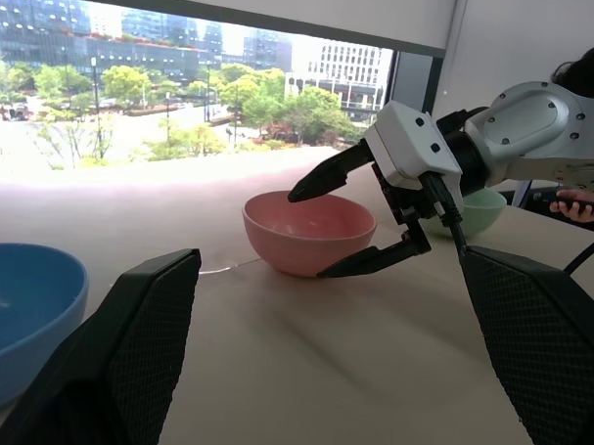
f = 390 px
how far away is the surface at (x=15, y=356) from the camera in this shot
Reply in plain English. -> About 19.0 centimetres.
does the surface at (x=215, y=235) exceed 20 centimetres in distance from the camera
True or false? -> true
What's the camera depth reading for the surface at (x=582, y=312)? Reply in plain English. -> It's roughly 6.6 centimetres from the lens.
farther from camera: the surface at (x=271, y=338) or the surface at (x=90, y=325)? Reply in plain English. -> The surface at (x=271, y=338), by depth.
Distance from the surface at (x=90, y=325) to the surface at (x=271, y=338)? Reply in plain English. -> About 22.9 centimetres.
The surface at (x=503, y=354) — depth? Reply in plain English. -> Estimated at 8.2 centimetres.
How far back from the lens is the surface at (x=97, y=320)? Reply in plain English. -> Roughly 6.6 centimetres from the viewpoint.
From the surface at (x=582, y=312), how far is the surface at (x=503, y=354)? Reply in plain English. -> I get 2.1 centimetres.
